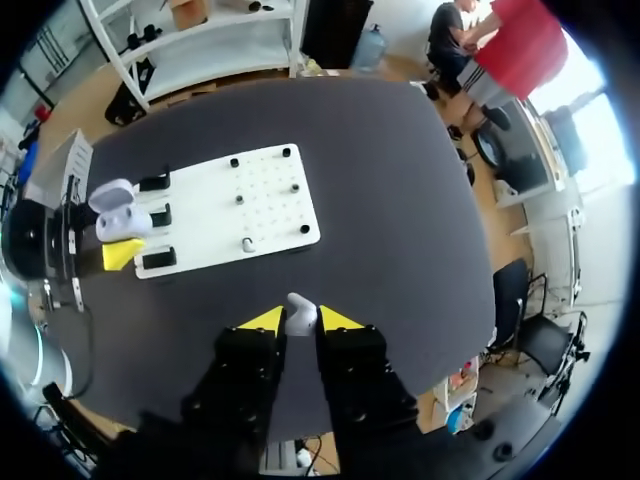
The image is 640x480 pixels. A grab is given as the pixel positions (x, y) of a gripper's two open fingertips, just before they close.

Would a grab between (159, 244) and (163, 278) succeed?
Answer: Yes

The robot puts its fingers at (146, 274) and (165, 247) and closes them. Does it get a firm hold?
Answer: No

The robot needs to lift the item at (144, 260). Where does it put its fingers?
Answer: [[163, 245], [167, 274]]

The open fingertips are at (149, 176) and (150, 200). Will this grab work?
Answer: Yes

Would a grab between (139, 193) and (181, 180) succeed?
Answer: Yes

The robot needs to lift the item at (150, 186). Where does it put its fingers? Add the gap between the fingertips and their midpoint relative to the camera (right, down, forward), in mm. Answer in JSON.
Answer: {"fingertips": [[159, 173], [159, 197]], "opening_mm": 42, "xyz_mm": [-236, -76, 270]}

